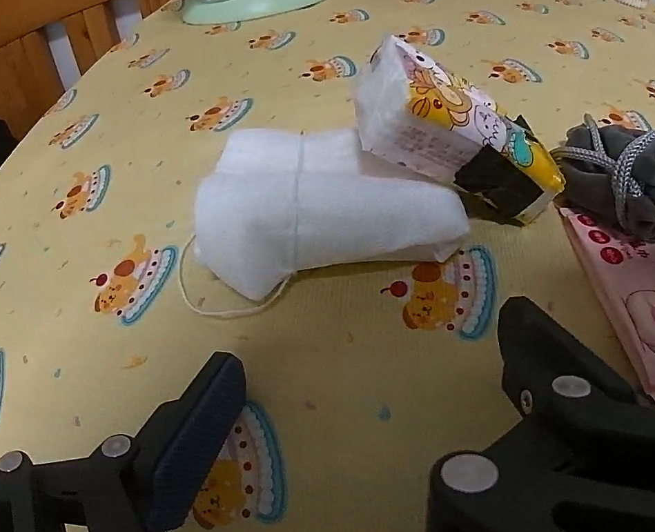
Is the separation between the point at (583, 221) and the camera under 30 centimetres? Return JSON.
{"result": true}
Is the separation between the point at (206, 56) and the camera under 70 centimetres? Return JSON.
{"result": true}
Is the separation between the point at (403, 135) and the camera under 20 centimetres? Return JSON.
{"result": true}
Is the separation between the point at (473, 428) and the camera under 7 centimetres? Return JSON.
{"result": false}
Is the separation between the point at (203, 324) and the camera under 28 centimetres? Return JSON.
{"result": true}
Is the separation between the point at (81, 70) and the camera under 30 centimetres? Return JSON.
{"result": false}
